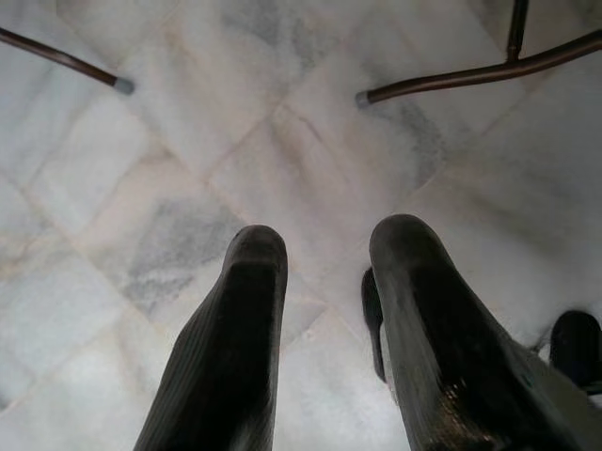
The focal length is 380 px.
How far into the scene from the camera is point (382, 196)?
0.651 m

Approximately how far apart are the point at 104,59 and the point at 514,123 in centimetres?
73.9

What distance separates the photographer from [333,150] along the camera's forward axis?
26.05 inches

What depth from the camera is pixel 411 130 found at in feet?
2.138

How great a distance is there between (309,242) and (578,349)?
44.5 cm

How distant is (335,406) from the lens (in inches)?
25.25

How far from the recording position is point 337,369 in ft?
2.110

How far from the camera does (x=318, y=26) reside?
67.3cm

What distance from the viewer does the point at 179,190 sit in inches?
26.78

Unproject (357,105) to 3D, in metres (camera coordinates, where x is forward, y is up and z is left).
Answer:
(0.661, 0.206, -0.092)

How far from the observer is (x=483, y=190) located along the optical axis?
0.638 meters

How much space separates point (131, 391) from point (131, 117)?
1.611 feet

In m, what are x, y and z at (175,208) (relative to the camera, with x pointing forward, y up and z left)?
(0.679, 0.029, 0.230)

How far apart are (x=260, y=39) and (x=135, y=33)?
235mm

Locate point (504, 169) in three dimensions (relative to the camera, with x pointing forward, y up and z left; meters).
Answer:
(0.636, 0.092, -0.333)

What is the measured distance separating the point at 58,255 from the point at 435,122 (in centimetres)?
71.3

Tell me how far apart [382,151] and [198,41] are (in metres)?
0.387

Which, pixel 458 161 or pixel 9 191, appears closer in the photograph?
pixel 458 161

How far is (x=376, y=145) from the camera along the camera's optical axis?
0.656 m
